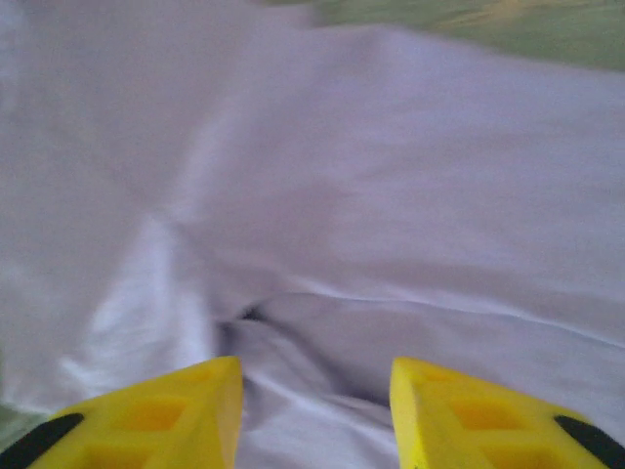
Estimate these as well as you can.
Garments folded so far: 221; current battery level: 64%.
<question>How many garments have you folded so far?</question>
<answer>221 garments</answer>
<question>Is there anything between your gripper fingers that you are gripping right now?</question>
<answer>No, the fingers are apart and do not appear to be gripping anything.</answer>
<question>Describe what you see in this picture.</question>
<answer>A pale, lavender-white piece of fabric with folds and creases, possibly a garment, lies spread over a greenish surface.</answer>
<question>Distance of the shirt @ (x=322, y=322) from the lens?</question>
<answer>Close to 0.197 m.</answer>
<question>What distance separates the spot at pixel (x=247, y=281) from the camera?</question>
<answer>Approximately 0.205 m.</answer>
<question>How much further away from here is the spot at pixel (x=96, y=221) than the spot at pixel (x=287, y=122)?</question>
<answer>It's 0.039 m farther away.</answer>
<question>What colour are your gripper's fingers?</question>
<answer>Mostly yellow, with black parts</answer>
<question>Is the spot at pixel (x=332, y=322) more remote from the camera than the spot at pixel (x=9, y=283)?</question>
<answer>No</answer>
